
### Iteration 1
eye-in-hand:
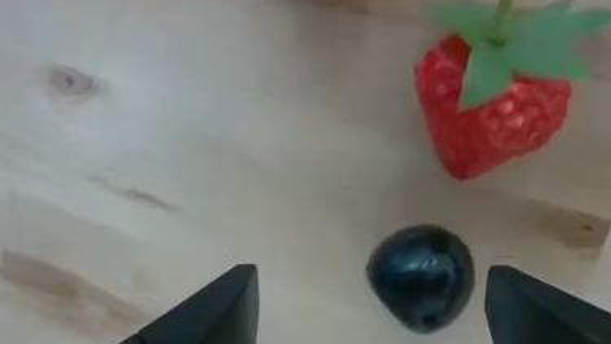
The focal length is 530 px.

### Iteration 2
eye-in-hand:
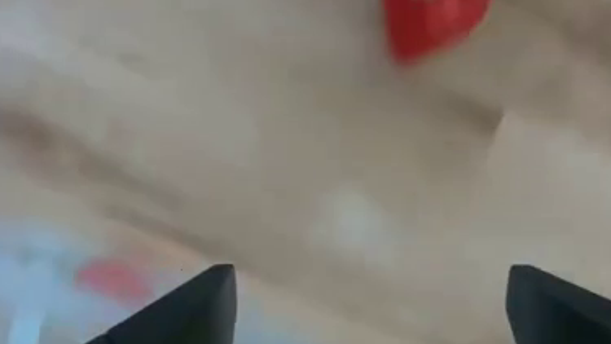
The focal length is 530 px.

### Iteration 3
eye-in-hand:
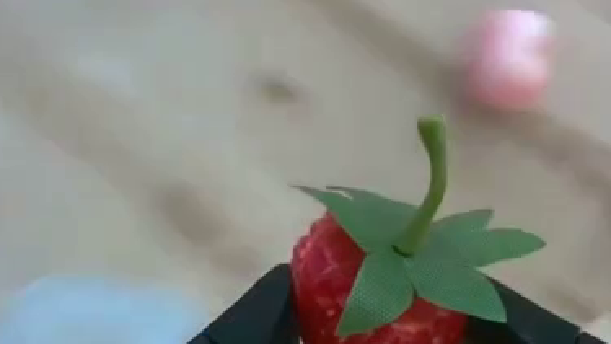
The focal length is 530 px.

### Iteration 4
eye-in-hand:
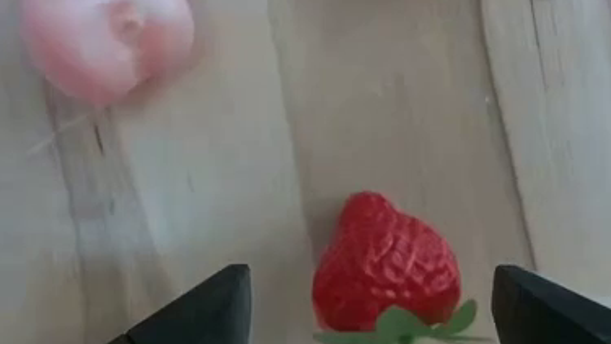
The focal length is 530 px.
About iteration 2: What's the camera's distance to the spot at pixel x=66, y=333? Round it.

21 cm

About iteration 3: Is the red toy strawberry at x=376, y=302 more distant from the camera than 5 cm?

yes

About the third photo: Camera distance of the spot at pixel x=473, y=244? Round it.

9 cm

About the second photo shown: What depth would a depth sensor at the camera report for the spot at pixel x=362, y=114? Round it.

18 cm

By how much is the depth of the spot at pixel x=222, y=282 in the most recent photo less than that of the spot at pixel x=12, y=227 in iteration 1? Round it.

9 cm

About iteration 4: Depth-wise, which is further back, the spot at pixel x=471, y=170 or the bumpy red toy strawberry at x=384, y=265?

the spot at pixel x=471, y=170

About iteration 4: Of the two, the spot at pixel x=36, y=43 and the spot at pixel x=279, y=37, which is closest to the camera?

the spot at pixel x=36, y=43

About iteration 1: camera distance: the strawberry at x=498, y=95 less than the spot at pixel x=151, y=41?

yes

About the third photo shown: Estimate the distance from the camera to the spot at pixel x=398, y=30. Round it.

21 cm

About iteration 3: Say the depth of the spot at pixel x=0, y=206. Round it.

26 cm

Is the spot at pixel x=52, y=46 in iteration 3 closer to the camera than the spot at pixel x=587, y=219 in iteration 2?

no

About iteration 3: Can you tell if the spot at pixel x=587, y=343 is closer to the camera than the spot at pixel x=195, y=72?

yes

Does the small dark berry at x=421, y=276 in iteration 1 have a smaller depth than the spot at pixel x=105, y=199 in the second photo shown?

yes

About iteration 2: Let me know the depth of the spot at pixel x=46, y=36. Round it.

19 cm

